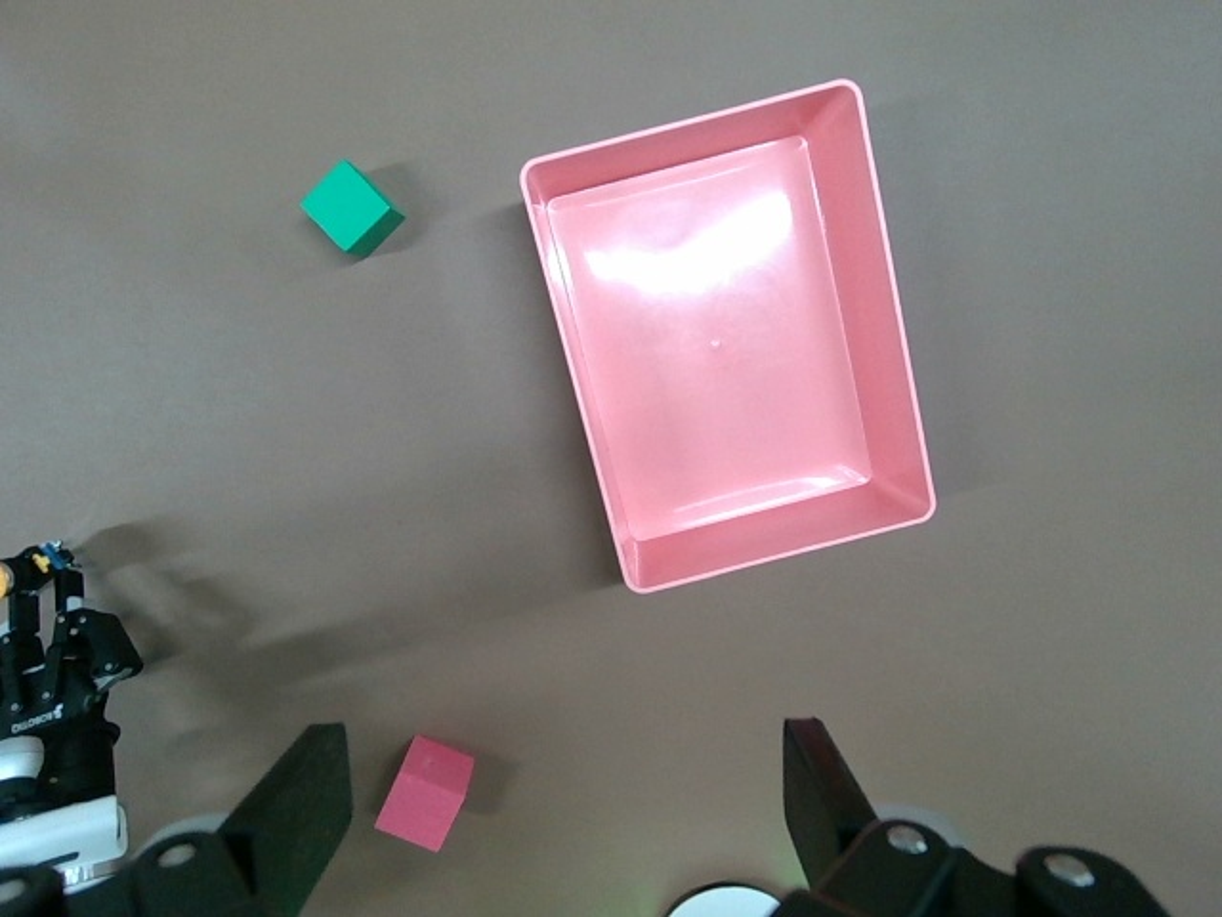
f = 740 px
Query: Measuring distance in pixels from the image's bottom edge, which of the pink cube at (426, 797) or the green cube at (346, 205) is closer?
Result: the pink cube
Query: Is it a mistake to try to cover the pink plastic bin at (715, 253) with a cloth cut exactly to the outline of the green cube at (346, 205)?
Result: yes
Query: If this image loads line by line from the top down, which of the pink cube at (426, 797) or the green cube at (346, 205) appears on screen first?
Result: the green cube
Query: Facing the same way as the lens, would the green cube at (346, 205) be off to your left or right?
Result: left
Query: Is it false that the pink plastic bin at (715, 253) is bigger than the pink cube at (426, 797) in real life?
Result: no
